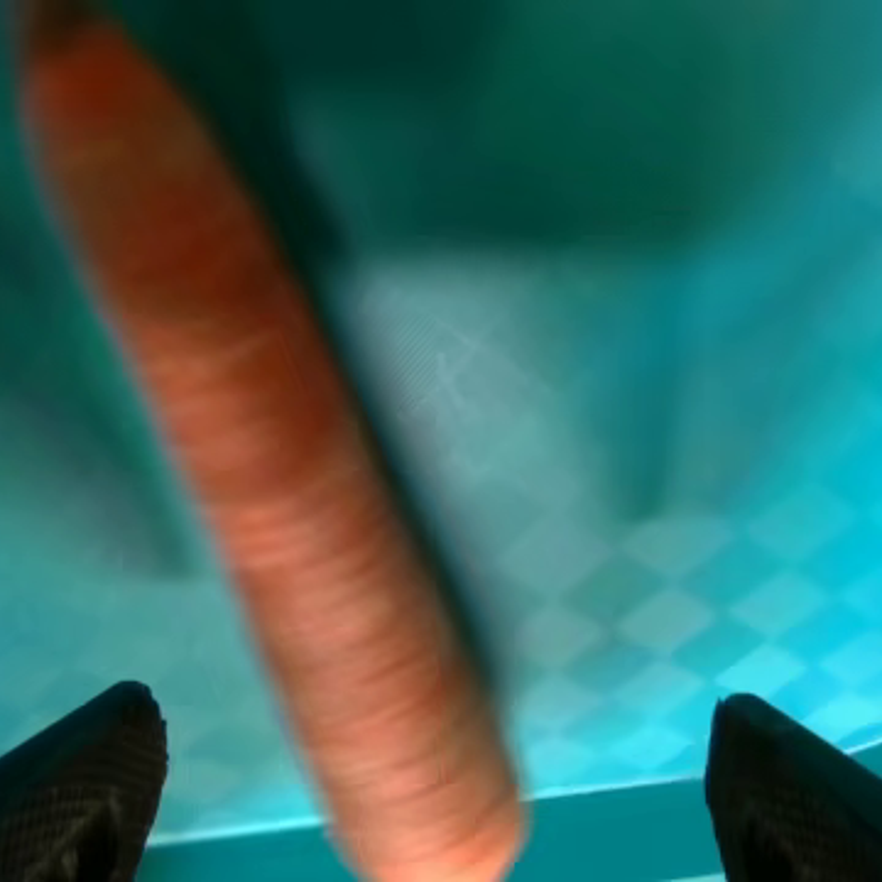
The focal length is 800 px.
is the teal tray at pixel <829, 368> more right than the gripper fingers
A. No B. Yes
B
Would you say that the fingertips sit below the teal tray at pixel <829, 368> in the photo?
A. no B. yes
B
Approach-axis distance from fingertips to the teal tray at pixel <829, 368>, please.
2.0 centimeters.
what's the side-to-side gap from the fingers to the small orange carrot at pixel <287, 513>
Left by 1.7 centimeters.
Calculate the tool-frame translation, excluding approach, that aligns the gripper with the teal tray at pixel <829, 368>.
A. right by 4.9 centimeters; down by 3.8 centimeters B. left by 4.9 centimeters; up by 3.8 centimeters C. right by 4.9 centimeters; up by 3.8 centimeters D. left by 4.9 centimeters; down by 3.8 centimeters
C
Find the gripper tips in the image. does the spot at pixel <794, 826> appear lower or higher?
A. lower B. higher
A
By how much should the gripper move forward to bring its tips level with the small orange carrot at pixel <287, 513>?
0.9 centimeters.
